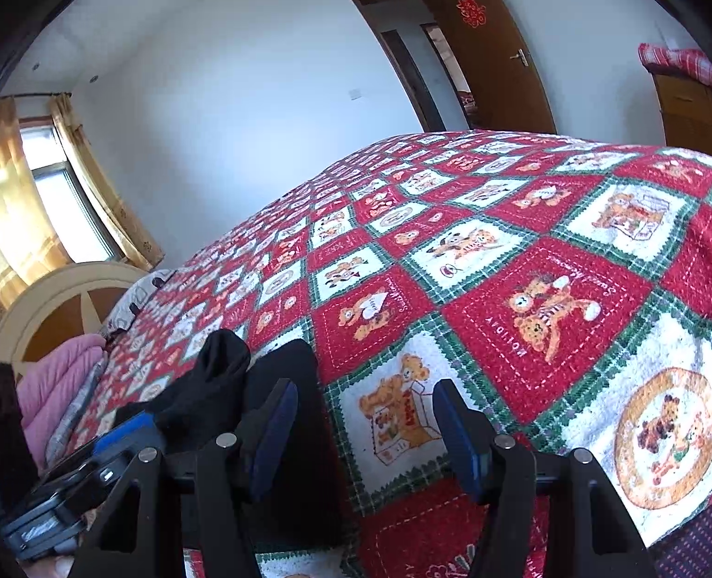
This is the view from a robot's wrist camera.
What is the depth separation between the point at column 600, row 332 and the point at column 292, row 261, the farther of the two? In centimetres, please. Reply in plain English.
The point at column 292, row 261 is more remote from the camera than the point at column 600, row 332 by 37.3cm.
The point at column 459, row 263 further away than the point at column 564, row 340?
Yes
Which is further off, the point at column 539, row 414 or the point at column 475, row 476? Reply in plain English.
Of the point at column 539, row 414 and the point at column 475, row 476, the one farther from the camera is the point at column 539, row 414.
